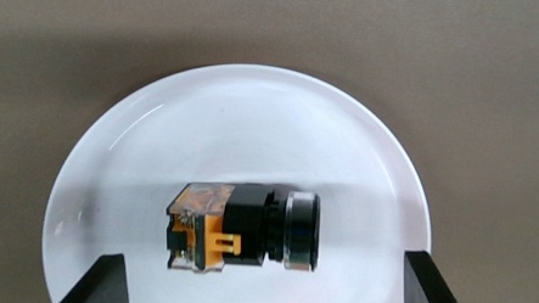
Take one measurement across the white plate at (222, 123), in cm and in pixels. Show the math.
Real size ≈ 18.0 cm
Edges: (44, 225), (427, 215)
Apparent size = sqrt((427 - 44)^2 + (225 - 215)^2) = 383 px
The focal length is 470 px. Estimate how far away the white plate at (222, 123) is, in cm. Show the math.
Depth = focal length * real size / apparent size = 470 * 18.0 / 383 = 22.1 cm
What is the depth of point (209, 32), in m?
0.225
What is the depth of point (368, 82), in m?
0.233
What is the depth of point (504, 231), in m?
0.251
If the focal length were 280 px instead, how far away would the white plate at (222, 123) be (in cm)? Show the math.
Depth = focal length * real size / apparent size = 280 * 18.0 / 383 = 13.2 cm
